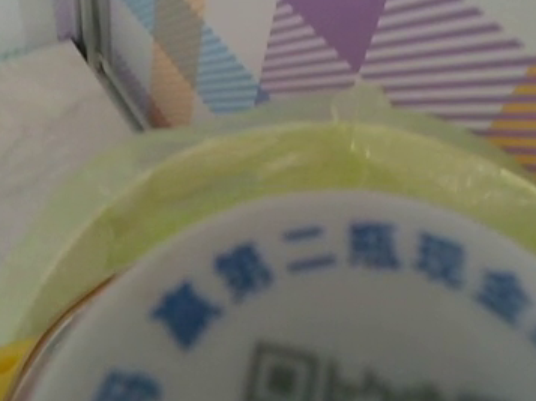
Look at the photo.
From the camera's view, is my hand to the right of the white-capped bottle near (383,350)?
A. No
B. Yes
A
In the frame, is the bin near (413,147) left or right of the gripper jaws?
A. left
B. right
B
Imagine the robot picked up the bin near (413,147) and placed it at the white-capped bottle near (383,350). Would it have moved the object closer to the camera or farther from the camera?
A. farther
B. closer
B
